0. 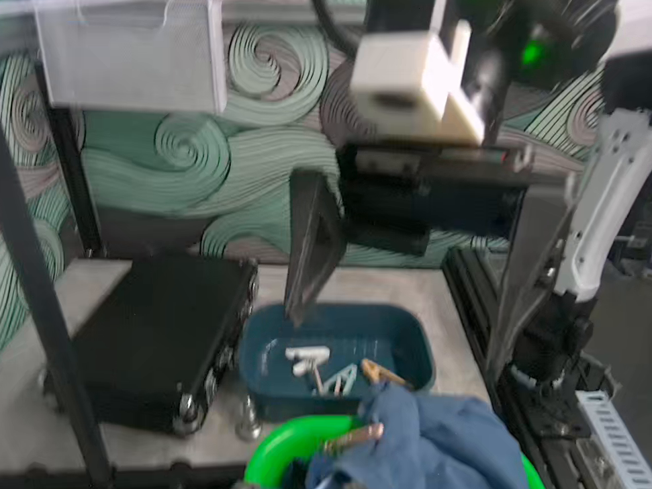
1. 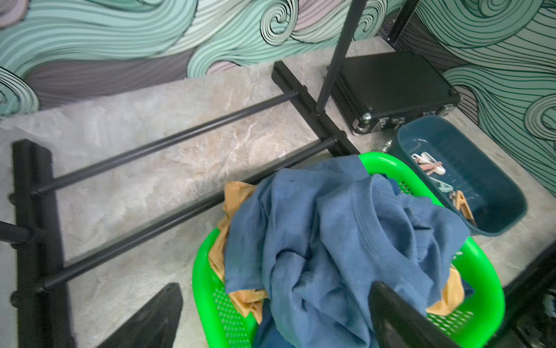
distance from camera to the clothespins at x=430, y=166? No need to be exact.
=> 45 centimetres
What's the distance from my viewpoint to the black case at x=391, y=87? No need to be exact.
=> 49 centimetres
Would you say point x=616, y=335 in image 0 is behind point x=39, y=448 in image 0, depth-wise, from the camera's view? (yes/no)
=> yes
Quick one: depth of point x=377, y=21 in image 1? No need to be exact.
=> 68 centimetres
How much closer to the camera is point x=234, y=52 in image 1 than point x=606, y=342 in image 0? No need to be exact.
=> 16 centimetres
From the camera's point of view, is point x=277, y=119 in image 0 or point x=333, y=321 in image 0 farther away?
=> point x=277, y=119 in image 0
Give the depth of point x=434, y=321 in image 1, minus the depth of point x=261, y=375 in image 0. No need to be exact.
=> -34 centimetres
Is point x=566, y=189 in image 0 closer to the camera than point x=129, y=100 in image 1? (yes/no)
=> yes
